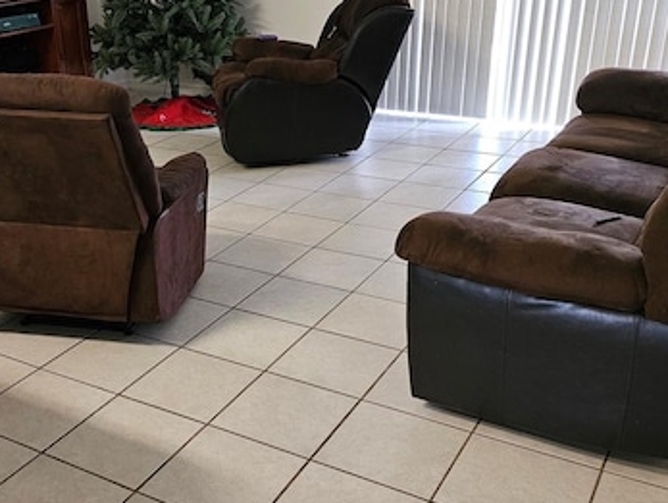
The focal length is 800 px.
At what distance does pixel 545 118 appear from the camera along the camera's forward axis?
5234mm

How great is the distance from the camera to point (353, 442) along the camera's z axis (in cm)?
220

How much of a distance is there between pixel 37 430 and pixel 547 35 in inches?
156

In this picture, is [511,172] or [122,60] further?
[122,60]

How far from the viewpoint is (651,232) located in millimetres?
1899

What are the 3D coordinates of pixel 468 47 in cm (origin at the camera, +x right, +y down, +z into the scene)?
(83, -128, 525)

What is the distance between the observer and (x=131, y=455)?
6.86 ft

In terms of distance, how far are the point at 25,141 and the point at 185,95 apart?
12.4 ft

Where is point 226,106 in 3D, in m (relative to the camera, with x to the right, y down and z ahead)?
(-0.60, -0.80, 4.40)

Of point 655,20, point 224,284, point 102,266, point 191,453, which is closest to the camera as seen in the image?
point 191,453

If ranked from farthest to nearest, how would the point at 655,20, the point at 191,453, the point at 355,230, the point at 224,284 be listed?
the point at 655,20
the point at 355,230
the point at 224,284
the point at 191,453

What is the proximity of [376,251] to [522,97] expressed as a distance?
7.33 feet

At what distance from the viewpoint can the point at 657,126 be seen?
354 cm

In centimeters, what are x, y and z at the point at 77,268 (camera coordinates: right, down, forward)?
(-84, 6, 255)

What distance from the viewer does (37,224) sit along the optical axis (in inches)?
99.1

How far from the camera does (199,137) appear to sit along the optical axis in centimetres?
526

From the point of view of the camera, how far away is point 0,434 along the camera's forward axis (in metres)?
2.16

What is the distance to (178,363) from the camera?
256 cm

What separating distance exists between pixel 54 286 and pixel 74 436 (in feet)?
2.06

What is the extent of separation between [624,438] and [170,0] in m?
4.17

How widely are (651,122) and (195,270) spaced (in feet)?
6.67

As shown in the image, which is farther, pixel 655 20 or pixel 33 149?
pixel 655 20
